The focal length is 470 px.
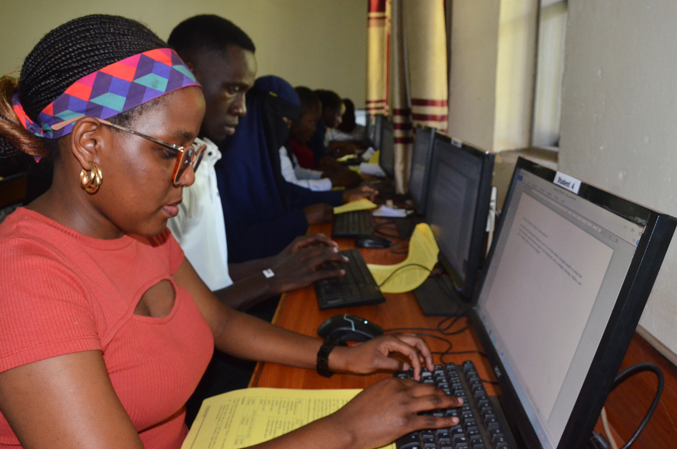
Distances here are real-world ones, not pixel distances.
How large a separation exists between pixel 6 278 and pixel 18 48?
8.28 ft

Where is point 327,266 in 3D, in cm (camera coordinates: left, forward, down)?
(3, 152, 13)

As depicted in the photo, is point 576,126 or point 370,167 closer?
point 576,126

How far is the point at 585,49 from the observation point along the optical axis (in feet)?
3.31

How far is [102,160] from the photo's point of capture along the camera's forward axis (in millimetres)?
694

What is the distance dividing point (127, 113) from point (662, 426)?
894 mm

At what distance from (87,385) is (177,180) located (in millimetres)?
329

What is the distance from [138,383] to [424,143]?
1.40m

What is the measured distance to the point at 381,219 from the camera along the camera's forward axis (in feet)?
7.34

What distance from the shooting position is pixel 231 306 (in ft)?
4.74

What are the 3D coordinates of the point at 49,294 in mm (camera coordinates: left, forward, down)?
(384, 629, 93)

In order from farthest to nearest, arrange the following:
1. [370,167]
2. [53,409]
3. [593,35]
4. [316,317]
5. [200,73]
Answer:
[370,167] → [200,73] → [316,317] → [593,35] → [53,409]

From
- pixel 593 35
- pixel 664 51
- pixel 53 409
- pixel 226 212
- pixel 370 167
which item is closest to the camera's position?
pixel 53 409

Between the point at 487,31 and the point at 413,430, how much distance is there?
63.8 inches

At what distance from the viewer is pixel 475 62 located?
1.97 m

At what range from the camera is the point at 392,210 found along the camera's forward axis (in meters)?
2.26

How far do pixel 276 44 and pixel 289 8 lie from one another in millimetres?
431

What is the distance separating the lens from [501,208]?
5.27 ft

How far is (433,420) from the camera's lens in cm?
73

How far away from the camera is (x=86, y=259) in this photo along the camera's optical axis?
74cm

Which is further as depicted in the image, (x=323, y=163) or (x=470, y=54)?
(x=323, y=163)

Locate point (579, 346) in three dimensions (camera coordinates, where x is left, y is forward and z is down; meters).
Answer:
(-0.27, 0.52, 0.13)

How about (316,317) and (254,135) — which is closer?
(316,317)
